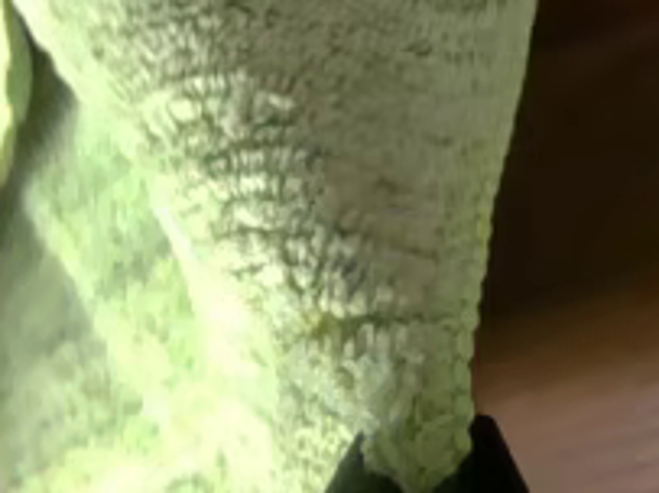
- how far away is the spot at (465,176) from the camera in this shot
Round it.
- 0.10 m
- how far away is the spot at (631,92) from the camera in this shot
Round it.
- 0.14 m
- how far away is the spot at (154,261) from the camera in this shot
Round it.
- 0.22 m
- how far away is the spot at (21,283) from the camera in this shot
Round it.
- 0.25 m
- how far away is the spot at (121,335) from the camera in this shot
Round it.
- 0.23 m
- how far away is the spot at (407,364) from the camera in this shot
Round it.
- 0.09 m
